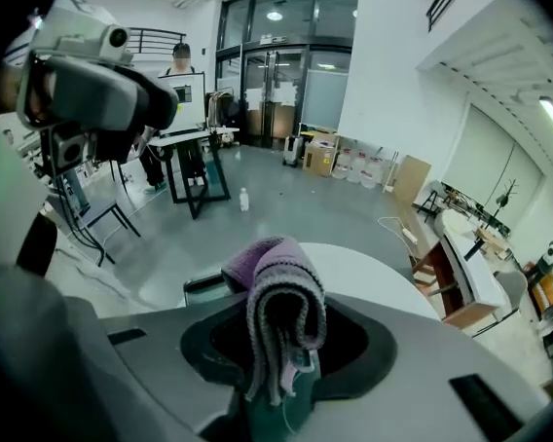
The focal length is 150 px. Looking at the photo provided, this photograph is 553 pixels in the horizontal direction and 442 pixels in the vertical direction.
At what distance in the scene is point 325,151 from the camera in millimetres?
2107

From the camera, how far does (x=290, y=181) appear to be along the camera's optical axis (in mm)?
2031

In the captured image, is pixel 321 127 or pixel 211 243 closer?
pixel 211 243

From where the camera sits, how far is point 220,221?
1.320 meters

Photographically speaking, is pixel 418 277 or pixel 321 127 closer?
pixel 418 277

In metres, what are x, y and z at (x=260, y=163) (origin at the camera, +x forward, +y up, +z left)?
(2.533, 1.036, 0.298)

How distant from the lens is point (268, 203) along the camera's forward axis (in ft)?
5.185

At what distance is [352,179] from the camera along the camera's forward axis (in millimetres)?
2239

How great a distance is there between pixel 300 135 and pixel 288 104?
3.088 ft

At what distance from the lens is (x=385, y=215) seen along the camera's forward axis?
61.93 inches

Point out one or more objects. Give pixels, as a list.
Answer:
- box (201, 286)
- cloth (281, 294)
- person (181, 60)

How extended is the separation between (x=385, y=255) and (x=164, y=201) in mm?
2386

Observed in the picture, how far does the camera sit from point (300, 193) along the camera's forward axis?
1803 millimetres

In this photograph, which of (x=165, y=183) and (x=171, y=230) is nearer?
(x=171, y=230)

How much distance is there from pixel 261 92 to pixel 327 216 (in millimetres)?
3229

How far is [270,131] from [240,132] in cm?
85.5

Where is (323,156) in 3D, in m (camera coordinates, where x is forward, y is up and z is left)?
(2.151, 1.038, -0.741)

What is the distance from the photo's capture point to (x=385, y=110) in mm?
1745
